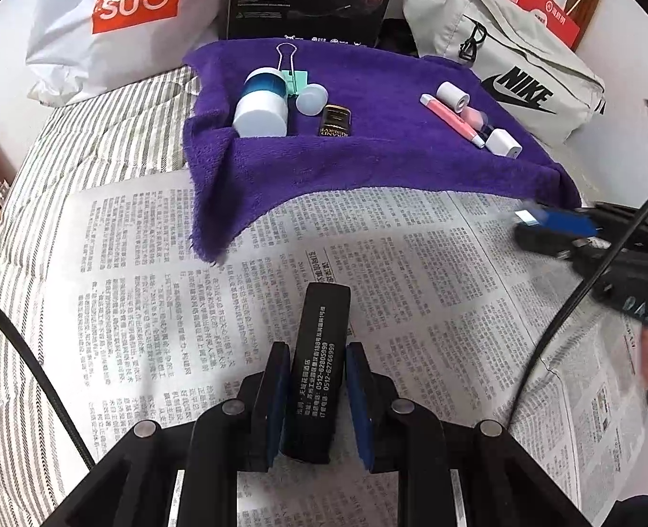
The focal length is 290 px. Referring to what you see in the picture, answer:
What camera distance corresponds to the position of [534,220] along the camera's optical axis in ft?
0.531

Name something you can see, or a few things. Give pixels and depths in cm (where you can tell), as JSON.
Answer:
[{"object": "small white cap", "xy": [312, 99], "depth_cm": 20.6}, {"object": "Miniso bag", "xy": [129, 7]}, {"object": "newspaper", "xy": [416, 279], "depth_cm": 15.9}, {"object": "grey Nike bag", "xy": [512, 59]}, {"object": "purple towel", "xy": [368, 159], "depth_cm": 16.4}, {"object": "white block", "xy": [504, 143], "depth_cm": 23.7}]

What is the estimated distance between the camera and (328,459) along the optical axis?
3.83 inches

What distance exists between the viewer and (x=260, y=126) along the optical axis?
6.48 inches

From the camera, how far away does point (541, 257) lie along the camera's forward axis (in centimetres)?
19.8

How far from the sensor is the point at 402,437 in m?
0.067

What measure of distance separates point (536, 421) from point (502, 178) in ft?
0.604

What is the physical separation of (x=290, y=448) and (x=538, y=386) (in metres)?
0.148

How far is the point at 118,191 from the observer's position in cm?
14.8

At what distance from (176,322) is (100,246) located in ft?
0.223

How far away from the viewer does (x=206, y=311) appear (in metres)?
0.126

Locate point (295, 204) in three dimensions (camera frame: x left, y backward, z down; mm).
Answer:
(16, -170, -35)

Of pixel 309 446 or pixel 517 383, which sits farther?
pixel 517 383

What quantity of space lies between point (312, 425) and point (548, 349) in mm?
163

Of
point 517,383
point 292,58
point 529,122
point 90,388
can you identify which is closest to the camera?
point 90,388

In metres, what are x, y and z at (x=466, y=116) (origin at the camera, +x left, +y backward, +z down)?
(-0.159, -0.269, -0.164)

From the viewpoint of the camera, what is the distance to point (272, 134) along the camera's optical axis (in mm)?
170

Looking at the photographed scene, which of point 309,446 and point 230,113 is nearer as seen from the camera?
point 309,446
